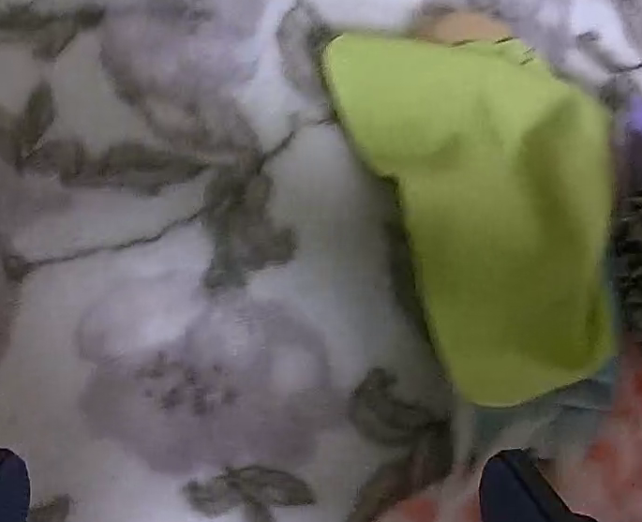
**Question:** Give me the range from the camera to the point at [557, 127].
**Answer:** approx. 18.0 cm

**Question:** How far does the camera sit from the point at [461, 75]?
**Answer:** approx. 18.3 cm

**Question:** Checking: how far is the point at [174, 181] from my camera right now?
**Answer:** approx. 17.0 cm

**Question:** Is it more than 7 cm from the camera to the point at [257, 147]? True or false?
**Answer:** true

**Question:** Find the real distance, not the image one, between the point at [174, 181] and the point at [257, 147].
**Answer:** approx. 2.9 cm

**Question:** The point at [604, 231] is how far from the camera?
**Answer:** approx. 15.4 cm

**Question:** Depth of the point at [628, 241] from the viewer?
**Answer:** approx. 16.6 cm

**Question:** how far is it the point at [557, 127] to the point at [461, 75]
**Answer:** approx. 3.7 cm

